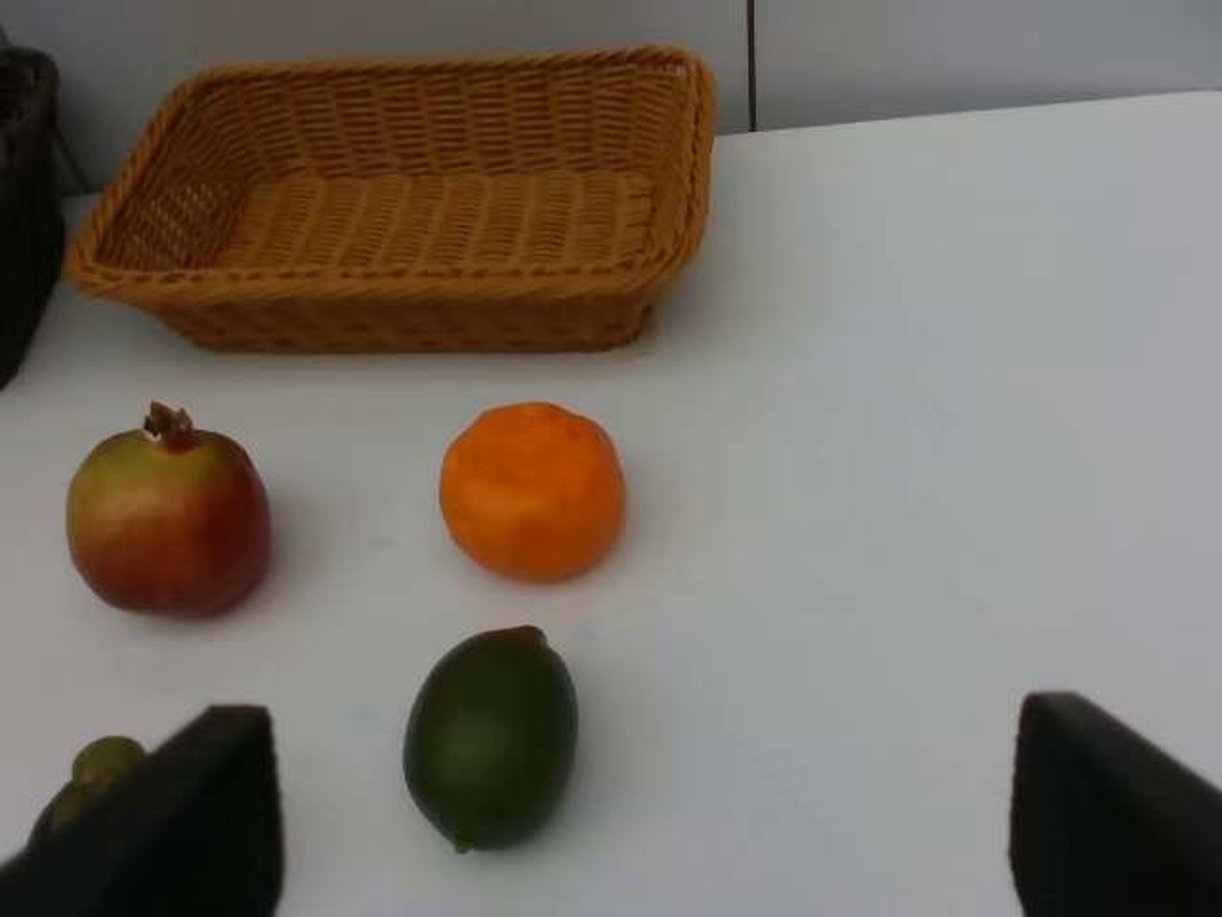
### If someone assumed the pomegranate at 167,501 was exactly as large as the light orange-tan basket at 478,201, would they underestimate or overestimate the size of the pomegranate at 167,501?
overestimate

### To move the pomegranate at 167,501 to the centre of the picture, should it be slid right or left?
right

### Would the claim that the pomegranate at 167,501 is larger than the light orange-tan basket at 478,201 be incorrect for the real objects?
yes

